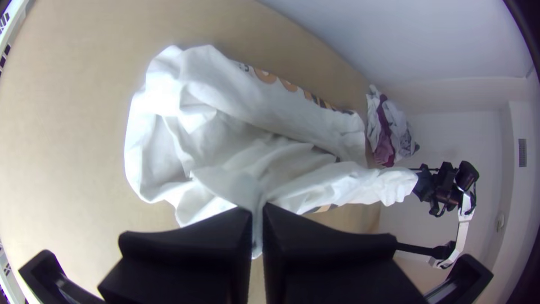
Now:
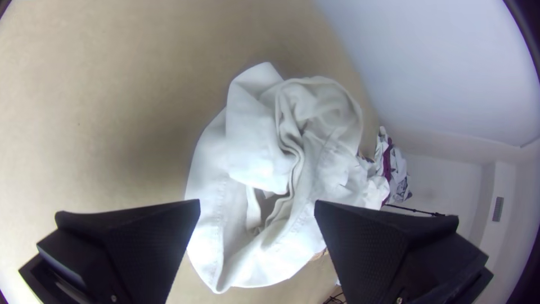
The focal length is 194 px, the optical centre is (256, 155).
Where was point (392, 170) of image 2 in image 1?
[390, 124]
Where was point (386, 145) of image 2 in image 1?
[378, 101]
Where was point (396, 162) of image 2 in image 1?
[392, 115]
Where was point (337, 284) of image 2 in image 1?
hidden
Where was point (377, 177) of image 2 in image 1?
[354, 124]
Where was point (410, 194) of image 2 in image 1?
[417, 146]
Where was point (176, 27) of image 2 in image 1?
[116, 44]
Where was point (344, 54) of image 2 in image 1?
[282, 21]
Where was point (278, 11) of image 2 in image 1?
[188, 9]
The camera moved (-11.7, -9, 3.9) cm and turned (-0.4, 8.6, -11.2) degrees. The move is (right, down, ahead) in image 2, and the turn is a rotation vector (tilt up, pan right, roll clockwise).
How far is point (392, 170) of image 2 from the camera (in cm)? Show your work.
Same point in image 1: (390, 124)
Lens distortion: too large to triangulate
Depth by eye ≈ 64.1 cm
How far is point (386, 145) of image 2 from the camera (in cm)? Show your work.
Same point in image 1: (378, 101)
Lens distortion: too large to triangulate
Depth by eye ≈ 66.2 cm
